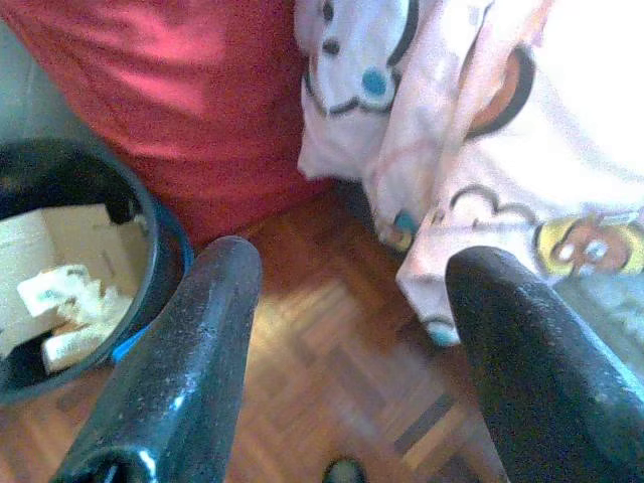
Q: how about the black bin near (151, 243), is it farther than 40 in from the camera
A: No
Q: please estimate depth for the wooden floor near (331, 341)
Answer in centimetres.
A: 67.7 cm from the camera.
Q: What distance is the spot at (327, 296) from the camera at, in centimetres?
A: 70.7 cm or so.
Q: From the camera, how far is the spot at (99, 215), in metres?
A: Estimated at 0.527 m.
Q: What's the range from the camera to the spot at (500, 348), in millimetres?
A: I'd estimate 76 mm.
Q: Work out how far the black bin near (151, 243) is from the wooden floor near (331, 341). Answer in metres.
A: About 0.344 m apart.
